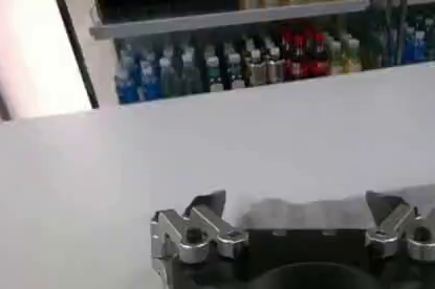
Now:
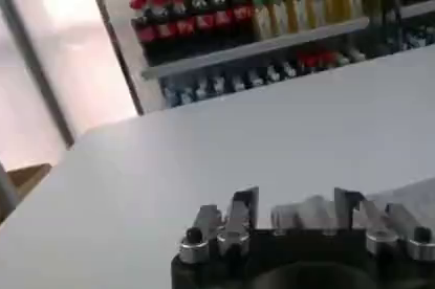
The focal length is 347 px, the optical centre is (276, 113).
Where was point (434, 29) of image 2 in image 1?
[434, 22]
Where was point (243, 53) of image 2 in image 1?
[221, 22]
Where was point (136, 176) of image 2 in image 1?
[48, 263]
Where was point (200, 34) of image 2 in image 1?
out of view
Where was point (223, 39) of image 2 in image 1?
[198, 1]
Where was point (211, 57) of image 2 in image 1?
[181, 21]
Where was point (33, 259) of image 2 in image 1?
out of view
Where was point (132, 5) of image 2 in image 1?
out of view
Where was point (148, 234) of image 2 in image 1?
out of view
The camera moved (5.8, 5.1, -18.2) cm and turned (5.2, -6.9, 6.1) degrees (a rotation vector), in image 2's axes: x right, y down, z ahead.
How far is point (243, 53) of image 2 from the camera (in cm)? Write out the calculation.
Match in image 1: (221, 22)
Lens distortion: small
Without the rotation = (221, 22) rotated by (-5.2, 6.9, -6.1) degrees = (256, 60)
Shift in x = 256 - 243 = 13 px
Pixels from centre = 256 - 276 = -20 px
Depth = (focal length × move right - pixels from centre × move ahead) / shift = (347 × 5.8 - (-20) × (-18.2)) / 13 = (2012.6 - 364) / 13 = 1648.6 / 13 = 126.8 cm
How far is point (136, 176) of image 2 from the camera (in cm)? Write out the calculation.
Match in image 1: (48, 263)
Lens distortion: small
Without the rotation = (48, 263) rotated by (-5.2, 6.9, -6.1) degrees = (113, 312)
Shift in y = 312 - 176 = 136 px
Pixels from centre = 312 - 113 = 199 px
Depth = (focal length × move down - pixels from centre × move ahead) / shift = (347 × 5.1 - 199 × (-18.2)) / 136 = (1769.7 - (-3621.8)) / 136 = 5391.5 / 136 = 39.6 cm
